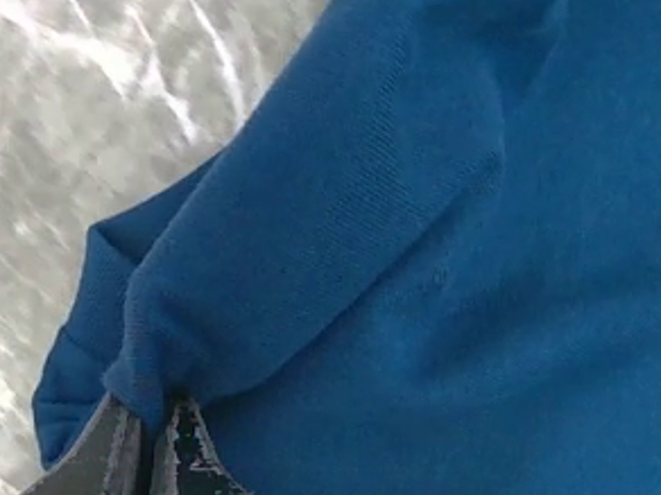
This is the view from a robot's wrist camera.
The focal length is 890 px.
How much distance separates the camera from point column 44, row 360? ~19.0 centimetres
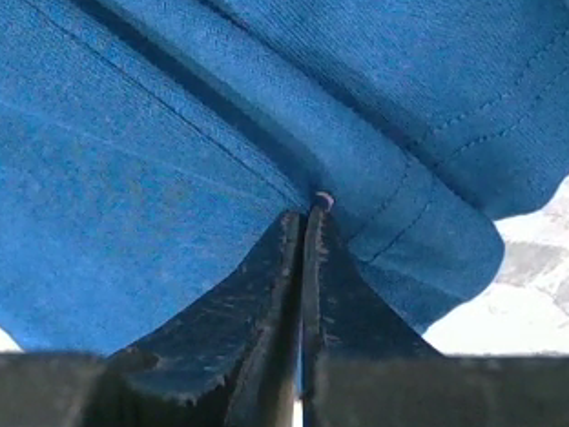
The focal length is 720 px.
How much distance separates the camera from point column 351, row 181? ~14.5 centimetres
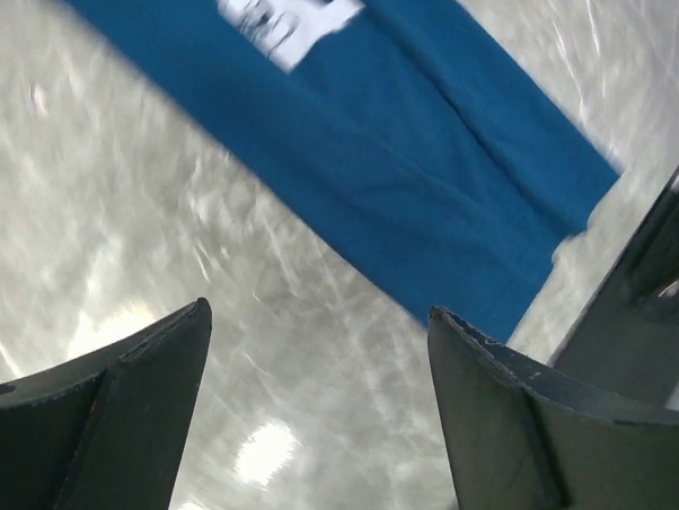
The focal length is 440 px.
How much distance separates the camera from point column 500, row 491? ~8.3 centimetres
